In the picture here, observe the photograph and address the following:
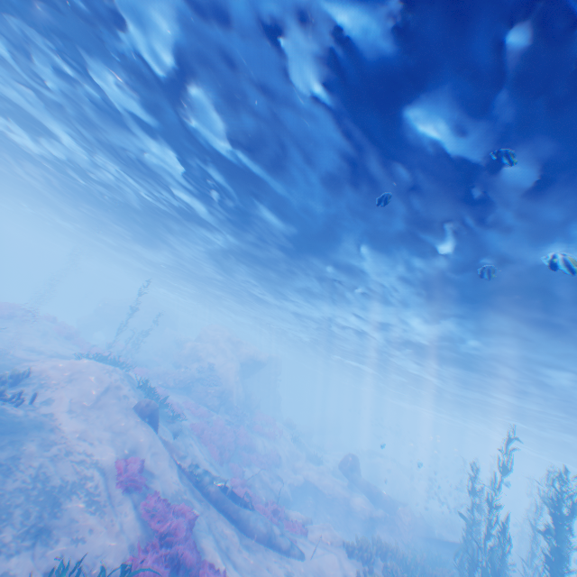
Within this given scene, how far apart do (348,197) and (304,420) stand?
6664 cm

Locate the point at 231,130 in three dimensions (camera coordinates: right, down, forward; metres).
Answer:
(-1.90, -5.24, 9.55)

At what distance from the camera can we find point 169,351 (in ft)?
122

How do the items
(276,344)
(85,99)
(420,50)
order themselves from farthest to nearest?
1. (276,344)
2. (85,99)
3. (420,50)

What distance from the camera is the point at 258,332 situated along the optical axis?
51.7m

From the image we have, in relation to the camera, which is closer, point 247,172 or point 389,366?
point 247,172

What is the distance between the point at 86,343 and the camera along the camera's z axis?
1073 inches

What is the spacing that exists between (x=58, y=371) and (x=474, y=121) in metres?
19.1

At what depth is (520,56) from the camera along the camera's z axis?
501 centimetres

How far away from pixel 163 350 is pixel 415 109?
38.0m

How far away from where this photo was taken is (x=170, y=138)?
1135cm

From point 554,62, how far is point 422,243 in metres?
6.14

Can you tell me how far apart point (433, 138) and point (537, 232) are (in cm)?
419

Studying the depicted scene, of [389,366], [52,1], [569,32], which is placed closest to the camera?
[569,32]

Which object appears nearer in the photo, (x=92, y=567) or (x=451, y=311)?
(x=92, y=567)

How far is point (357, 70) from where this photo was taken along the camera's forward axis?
6316 millimetres

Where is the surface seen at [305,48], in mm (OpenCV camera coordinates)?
(367, -5293, 6355)

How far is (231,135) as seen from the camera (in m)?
9.78

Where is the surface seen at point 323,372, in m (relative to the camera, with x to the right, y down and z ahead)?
(8.09, 19.65, 67.25)

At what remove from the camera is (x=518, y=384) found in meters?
19.5

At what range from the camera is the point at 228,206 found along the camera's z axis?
14.3m

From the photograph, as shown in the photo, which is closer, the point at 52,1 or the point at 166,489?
the point at 52,1

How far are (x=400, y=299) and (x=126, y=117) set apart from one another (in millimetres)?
15020
